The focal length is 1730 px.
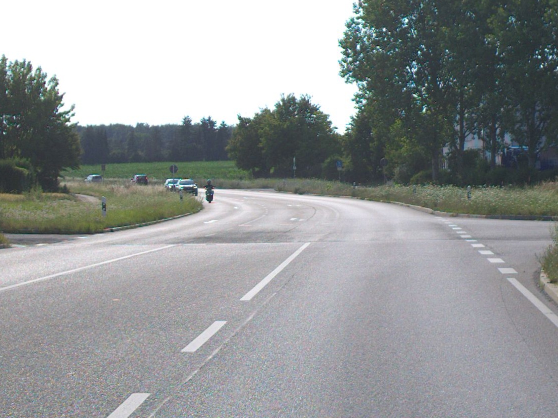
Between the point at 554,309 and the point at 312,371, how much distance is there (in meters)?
6.93

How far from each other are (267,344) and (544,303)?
242 inches

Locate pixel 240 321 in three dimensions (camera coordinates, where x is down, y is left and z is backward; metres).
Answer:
(1.18, 0.40, -18.23)

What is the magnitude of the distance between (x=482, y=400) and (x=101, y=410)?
262 centimetres

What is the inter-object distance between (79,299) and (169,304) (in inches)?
61.2

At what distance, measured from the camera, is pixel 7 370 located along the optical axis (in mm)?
13560

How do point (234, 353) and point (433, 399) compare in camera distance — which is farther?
point (234, 353)

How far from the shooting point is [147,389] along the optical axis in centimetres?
1242

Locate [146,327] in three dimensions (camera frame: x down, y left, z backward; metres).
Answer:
(1.18, 1.33, -17.40)

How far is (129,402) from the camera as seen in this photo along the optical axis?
11.7 meters

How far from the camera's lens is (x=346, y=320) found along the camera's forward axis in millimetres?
18332

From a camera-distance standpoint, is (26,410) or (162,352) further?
(162,352)

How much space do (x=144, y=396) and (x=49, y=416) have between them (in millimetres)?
1132

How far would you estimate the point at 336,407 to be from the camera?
11.5 meters

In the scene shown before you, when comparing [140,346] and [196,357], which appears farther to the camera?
[140,346]

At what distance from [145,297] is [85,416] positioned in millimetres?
10520

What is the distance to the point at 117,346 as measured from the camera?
15.6 meters

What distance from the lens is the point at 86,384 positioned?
41.6ft

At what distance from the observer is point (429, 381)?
13.0 metres

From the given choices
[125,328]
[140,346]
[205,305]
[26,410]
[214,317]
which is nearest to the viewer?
[26,410]

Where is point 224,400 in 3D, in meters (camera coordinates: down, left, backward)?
(1.30, 0.37, -11.82)

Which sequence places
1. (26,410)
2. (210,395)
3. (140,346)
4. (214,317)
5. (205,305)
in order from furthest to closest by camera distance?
(205,305), (214,317), (140,346), (210,395), (26,410)

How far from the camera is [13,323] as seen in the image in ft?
58.5
